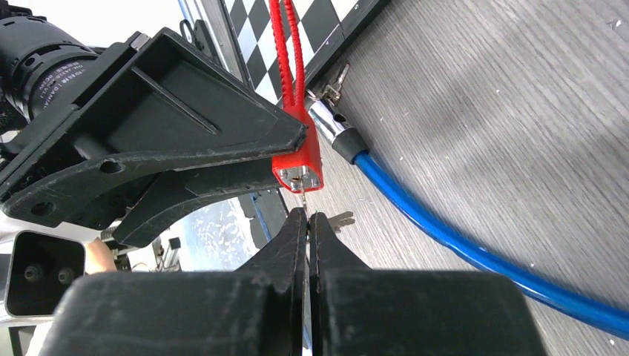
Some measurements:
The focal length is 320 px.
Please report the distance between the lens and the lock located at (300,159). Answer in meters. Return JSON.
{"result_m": 0.138}
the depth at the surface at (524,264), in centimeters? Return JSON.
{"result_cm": 18.0}
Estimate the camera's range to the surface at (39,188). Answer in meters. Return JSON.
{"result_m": 0.124}
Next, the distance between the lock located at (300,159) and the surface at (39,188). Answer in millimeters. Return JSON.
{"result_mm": 103}
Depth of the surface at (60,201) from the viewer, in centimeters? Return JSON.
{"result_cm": 13.3}
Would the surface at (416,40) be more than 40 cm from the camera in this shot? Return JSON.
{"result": false}
